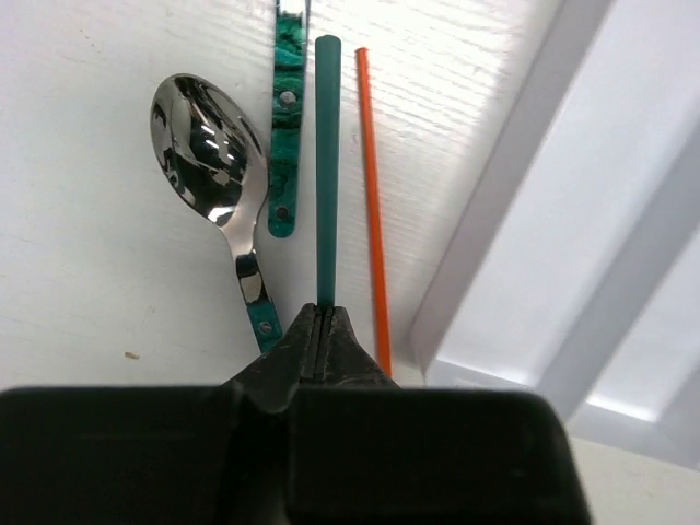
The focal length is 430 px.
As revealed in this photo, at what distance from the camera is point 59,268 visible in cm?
19.5

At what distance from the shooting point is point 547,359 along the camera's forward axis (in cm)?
22.5

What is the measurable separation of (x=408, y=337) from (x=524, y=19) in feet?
0.48

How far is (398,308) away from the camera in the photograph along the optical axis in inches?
8.32

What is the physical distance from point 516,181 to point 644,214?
0.257 feet

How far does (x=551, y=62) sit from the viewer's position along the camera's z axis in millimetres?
164

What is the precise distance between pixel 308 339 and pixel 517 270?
0.442 ft

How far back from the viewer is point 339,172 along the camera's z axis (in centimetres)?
18.5

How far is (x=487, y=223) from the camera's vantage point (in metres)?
0.18

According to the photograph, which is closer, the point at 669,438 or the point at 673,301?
the point at 673,301

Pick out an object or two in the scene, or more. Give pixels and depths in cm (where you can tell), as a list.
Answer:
- teal chopstick (327,164)
- table (88,284): 19.9 cm
- tray (613,252): 20.3 cm
- orange chopstick (370,186): 18.6 cm

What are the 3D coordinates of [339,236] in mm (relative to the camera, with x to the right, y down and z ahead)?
(-1, -14, 196)

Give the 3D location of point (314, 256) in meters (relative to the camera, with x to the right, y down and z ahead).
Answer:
(-0.013, -0.005, 0.199)

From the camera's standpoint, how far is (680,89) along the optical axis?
0.582ft

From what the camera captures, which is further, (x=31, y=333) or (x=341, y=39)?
(x=31, y=333)

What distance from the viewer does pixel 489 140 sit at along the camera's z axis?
18.2 centimetres

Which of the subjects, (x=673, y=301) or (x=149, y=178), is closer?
(x=149, y=178)

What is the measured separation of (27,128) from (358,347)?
166mm
